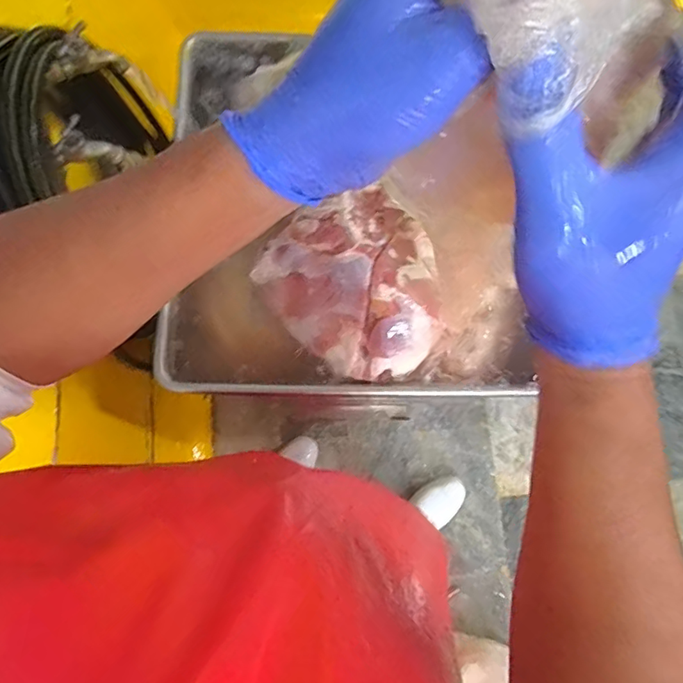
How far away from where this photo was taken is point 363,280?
765 millimetres

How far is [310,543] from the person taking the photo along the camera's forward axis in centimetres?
28.9

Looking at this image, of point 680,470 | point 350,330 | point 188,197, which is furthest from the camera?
point 680,470

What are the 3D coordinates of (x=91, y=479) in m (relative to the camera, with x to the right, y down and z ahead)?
(-0.132, 0.073, 0.266)

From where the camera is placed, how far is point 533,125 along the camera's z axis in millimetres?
174

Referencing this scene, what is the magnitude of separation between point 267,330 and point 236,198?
628 mm

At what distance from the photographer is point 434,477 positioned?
1.456 m

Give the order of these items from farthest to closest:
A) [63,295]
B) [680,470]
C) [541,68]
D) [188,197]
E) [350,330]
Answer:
1. [680,470]
2. [350,330]
3. [63,295]
4. [188,197]
5. [541,68]

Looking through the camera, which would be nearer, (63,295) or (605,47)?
(605,47)

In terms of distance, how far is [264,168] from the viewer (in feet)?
0.692

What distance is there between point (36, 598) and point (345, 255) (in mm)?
640

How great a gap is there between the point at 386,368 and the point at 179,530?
57.2 cm

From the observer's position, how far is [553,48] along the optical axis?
0.519 feet

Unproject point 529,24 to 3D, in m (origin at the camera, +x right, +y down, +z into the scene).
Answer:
(0.058, -0.097, 0.155)

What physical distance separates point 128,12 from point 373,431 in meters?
1.137

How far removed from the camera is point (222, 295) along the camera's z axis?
87.2 cm

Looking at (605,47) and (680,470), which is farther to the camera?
(680,470)

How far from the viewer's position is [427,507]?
4.324 ft

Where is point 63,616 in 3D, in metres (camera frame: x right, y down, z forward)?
(-0.096, 0.095, 0.174)

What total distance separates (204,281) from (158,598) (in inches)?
28.42

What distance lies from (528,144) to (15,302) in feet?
0.823

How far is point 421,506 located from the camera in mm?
1325

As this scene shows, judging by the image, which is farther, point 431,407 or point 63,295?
point 431,407
